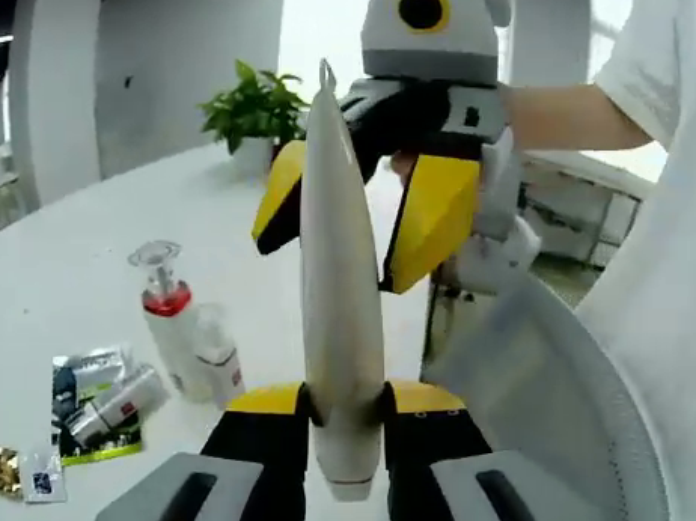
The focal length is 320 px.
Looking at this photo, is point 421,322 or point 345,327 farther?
point 421,322

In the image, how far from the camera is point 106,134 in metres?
2.441

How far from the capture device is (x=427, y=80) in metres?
0.153

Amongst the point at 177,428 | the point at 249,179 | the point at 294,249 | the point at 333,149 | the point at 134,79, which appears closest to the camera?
the point at 333,149

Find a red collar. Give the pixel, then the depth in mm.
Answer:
[169, 303], 223 mm

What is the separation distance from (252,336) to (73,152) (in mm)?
2803

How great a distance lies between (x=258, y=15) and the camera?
1.856 m

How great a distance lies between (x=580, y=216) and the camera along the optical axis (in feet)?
6.010

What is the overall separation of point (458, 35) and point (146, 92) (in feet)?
10.518

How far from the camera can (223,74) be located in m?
2.118

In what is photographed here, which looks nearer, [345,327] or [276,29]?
[345,327]

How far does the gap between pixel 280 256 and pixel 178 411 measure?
335mm

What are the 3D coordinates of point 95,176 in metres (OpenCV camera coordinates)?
(-2.321, -0.747, 2.180)

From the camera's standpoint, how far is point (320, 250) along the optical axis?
0.267 feet

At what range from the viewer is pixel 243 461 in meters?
0.063

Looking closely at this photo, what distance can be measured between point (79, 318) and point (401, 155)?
0.481 m

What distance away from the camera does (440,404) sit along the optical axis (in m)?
0.089

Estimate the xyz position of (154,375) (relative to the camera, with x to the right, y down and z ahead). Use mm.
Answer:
(-195, 120, 267)
